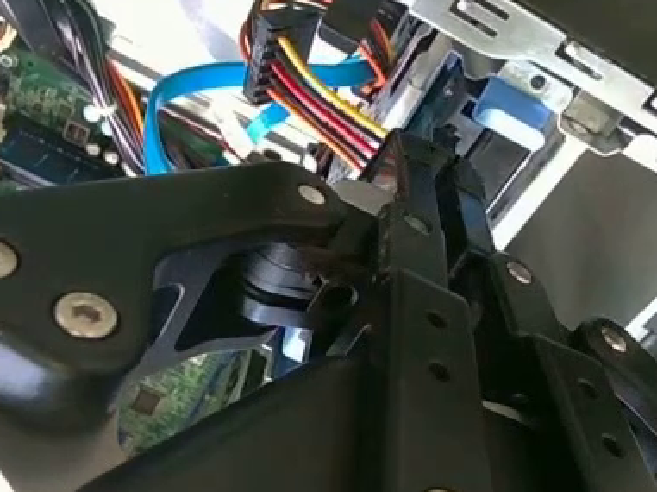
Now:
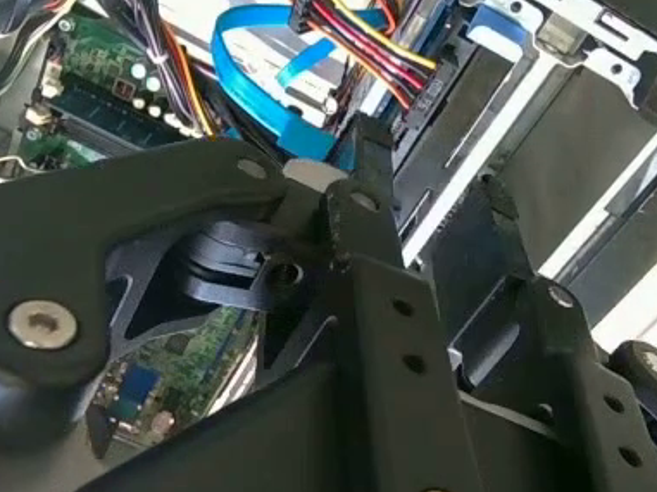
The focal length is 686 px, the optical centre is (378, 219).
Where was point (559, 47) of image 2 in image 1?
[590, 126]
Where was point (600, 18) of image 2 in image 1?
[650, 102]
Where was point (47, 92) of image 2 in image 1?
out of view
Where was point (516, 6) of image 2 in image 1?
[538, 80]
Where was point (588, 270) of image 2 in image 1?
hidden
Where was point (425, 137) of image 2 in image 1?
hidden
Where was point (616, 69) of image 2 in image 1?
out of view
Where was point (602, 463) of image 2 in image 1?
on the gripper
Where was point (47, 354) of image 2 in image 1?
on the gripper
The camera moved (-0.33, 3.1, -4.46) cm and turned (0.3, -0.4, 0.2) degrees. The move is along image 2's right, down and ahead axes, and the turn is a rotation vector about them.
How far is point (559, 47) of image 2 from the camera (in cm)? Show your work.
Match in image 1: (590, 126)
Lens distortion: small
Without the rotation = (590, 126) rotated by (-0.3, 0.4, -0.2) degrees = (595, 129)
Shift in y = 129 − 47 = 82 px
Pixels from centre = 129 − 219 = -90 px
Depth = (focal length × move down − pixels from centre × move ahead) / shift = (686 × 3.1 − (-90) × (-4.46)) / 82 = (2126.6 − 401.4) / 82 = 1725.2 / 82 = 21.0 cm
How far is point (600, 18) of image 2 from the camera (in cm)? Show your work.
Match in image 1: (650, 102)
Lens distortion: small
Without the rotation = (650, 102) rotated by (-0.3, 0.4, -0.2) degrees = (655, 104)
Shift in y = 104 − 18 = 86 px
Pixels from centre = 104 − 219 = -115 px
Depth = (focal length × move down − pixels from centre × move ahead) / shift = (686 × 3.1 − (-115) × (-4.46)) / 86 = (2126.6 − 512.9) / 86 = 1613.7 / 86 = 18.8 cm
